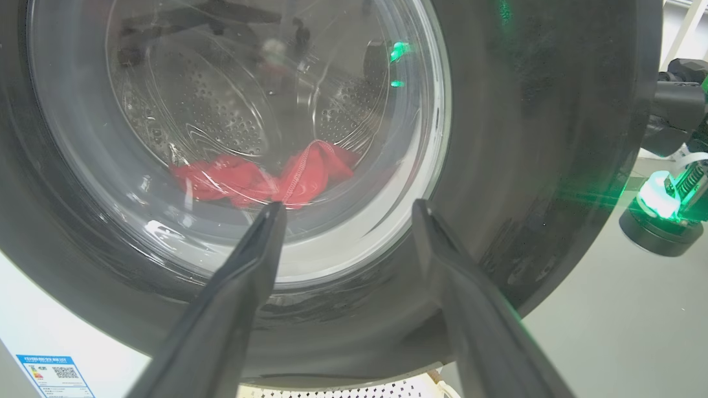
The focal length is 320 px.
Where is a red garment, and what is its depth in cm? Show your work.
Position in the image: (232, 178)
Opposite edges: (190, 192), (350, 167)
Size in pixels = √((350 - 190)² + (192 - 167)²) = 162 px
Real size ≈ 18.9 cm
Depth = focal length · real size / size in pixels = 320 · 18.9 / 162 = 37.3 cm
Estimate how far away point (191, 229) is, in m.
0.34
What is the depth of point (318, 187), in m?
0.38
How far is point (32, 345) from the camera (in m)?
0.37
